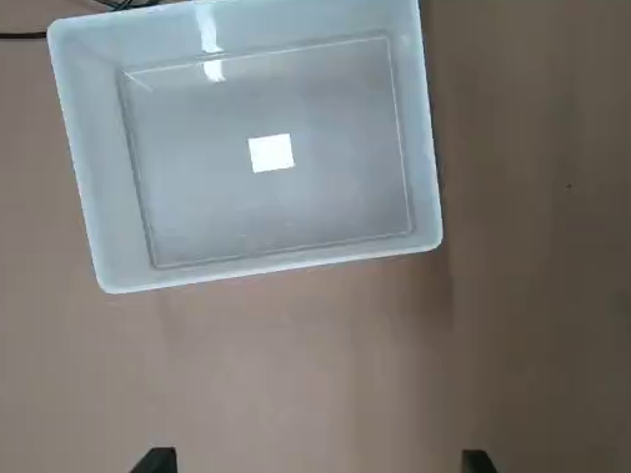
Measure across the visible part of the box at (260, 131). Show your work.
True size ≈ 32.1 cm
Edge pixels: (73, 158), (429, 108)
Size in pixels = √((429 - 73)² + (158 - 108)²) = 359 px
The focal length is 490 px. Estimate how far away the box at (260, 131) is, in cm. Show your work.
Distance from the camera = focal length × true size / size in pixels = 490 × 32.1 / 359 = 43.8 cm
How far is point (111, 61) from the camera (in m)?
0.494
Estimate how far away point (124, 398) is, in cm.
56.1
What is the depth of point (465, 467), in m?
0.132
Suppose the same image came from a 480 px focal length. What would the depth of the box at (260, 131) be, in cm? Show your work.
Distance from the camera = focal length × true size / size in pixels = 480 × 32.1 / 359 = 42.9 cm
